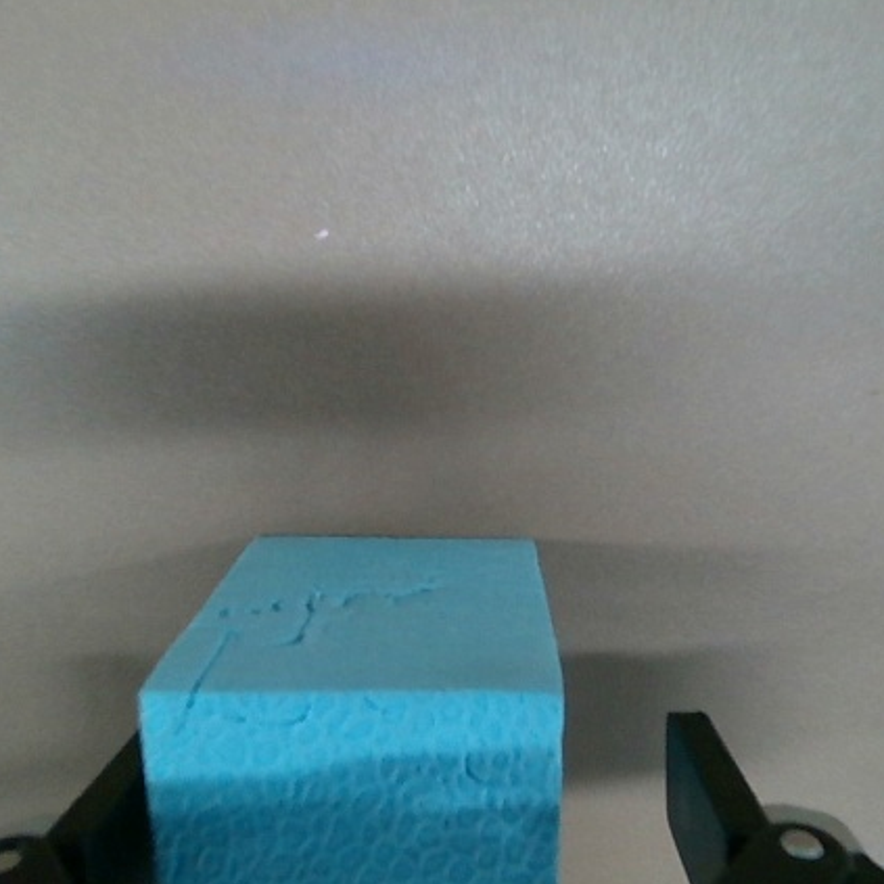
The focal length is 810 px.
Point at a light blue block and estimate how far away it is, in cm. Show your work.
Position in the image: (350, 722)
Edges: (143, 733), (561, 733)
Size in the image = 561 - 143 = 418 px
Real size ~ 5.4 cm
Distance = focal length * real size / size in the image = 810 * 5.4 / 418 = 10.5 cm
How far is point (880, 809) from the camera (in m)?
0.181
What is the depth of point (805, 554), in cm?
16.8
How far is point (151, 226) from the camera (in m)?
0.153
